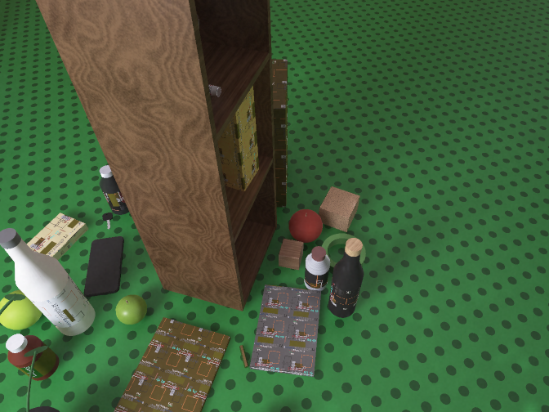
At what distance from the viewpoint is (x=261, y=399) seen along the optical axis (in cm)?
80.8

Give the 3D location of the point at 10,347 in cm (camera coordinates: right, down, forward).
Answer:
(-46.7, 25.1, 76.8)

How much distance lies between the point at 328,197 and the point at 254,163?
300 mm

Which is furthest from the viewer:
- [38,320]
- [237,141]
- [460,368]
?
[38,320]

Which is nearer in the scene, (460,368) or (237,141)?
(237,141)

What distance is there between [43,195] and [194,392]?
70.5 centimetres

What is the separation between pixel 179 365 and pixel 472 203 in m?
0.832

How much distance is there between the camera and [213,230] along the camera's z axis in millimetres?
721

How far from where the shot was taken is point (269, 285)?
95.5cm

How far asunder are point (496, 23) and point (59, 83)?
5.745ft

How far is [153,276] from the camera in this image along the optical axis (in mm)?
992

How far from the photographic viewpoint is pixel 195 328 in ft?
2.935

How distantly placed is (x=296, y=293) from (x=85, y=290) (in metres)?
0.474

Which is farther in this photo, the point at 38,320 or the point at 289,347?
the point at 38,320

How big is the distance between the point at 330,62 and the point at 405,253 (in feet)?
2.851

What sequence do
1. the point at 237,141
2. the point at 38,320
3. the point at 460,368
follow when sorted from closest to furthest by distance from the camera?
the point at 237,141 < the point at 460,368 < the point at 38,320

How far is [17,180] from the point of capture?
1209 mm

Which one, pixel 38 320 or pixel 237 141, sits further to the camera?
pixel 38 320

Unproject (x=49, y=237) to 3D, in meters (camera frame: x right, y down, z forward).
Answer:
(-0.543, 0.076, 1.045)

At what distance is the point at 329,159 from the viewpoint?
1.235 m

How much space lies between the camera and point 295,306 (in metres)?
0.919

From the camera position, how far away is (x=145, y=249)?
1043 mm

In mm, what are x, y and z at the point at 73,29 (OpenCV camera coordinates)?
(-231, -203, 497)
